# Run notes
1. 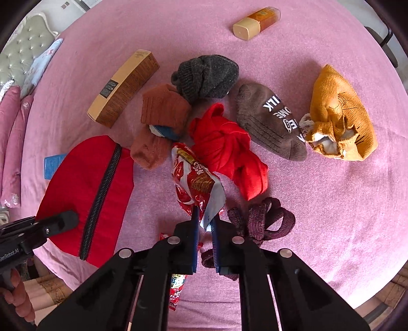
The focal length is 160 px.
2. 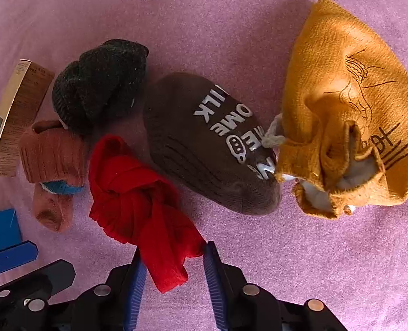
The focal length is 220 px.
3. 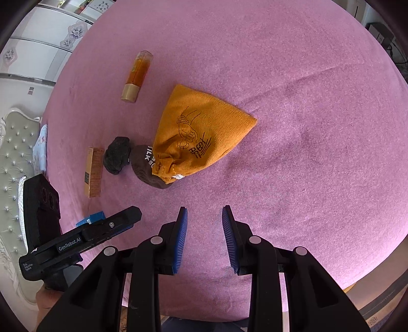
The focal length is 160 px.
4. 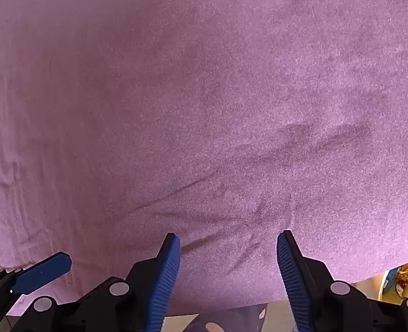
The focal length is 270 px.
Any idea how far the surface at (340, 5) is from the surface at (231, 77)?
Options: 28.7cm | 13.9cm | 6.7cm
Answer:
13.9cm
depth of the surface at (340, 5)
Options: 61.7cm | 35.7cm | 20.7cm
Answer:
20.7cm
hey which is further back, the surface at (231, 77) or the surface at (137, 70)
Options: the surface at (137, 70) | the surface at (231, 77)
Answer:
the surface at (137, 70)
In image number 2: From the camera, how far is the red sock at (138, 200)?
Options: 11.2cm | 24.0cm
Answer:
11.2cm
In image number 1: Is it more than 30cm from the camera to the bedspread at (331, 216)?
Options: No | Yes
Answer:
No
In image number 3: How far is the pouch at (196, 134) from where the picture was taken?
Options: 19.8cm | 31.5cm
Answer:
19.8cm
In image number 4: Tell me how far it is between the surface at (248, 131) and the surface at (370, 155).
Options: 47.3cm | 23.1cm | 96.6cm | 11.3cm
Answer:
11.3cm
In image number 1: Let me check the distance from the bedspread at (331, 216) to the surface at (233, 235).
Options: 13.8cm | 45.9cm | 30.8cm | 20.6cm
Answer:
13.8cm
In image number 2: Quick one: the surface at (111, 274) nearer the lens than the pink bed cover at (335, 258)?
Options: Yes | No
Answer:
Yes
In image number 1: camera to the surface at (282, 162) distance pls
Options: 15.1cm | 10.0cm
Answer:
15.1cm
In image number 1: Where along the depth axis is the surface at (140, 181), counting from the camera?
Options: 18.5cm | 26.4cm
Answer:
18.5cm
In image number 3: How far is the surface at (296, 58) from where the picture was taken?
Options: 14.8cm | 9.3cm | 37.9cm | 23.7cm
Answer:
14.8cm
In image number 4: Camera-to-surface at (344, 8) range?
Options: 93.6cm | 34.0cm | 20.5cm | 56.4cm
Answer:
20.5cm
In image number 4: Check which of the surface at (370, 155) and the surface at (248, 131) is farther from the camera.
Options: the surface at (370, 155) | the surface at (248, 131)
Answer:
the surface at (248, 131)
